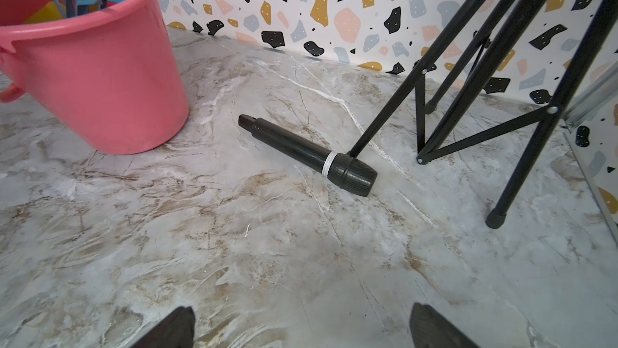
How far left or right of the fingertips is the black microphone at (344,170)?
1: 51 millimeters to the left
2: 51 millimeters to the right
2: 51 millimeters to the right
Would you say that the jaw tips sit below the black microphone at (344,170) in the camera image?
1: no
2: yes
2: yes
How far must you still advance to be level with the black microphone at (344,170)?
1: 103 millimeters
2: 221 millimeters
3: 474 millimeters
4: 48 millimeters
2: 221 millimeters
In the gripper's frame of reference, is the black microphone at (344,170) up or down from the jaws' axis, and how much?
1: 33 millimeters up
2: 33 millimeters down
2: 33 millimeters down
